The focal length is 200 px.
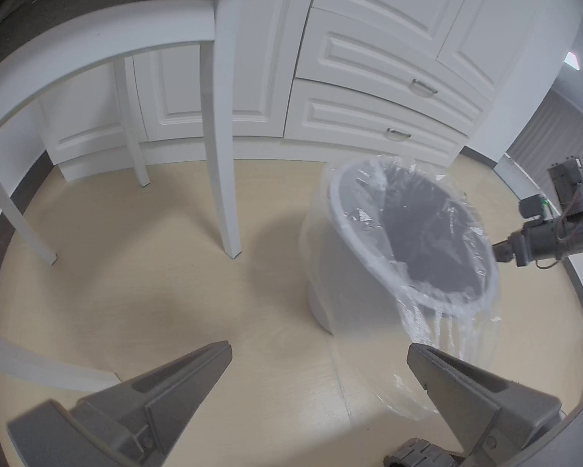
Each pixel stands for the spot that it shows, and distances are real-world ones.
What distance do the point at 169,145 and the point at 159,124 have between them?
74mm

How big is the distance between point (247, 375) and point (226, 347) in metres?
0.243

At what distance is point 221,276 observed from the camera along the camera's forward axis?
0.366 metres

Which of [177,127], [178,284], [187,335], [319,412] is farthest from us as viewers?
[177,127]

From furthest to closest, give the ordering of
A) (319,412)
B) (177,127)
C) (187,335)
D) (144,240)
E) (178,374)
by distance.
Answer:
1. (177,127)
2. (144,240)
3. (187,335)
4. (319,412)
5. (178,374)

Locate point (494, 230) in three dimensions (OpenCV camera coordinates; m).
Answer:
(1.014, -0.042, 0.669)

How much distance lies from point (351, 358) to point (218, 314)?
249 millimetres

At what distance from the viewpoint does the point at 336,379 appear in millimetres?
270

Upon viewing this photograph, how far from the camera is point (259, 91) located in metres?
0.454

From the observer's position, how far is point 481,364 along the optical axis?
277 mm

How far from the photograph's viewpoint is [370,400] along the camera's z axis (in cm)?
24.7

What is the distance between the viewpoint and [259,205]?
500 millimetres

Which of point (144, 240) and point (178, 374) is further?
point (144, 240)

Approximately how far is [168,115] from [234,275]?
0.468m

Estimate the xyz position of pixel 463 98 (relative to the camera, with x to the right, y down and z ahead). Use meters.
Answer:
(0.601, -0.517, 0.465)

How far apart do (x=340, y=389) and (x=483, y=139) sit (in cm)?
223.5

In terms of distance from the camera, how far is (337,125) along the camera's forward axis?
56.5 centimetres

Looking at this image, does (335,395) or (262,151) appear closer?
(335,395)

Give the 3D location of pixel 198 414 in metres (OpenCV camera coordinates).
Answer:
(-0.153, 0.269, 0.211)

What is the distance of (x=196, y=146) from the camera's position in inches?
21.67

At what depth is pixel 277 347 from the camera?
296mm

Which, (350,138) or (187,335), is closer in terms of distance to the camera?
(187,335)

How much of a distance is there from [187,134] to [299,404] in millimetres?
686
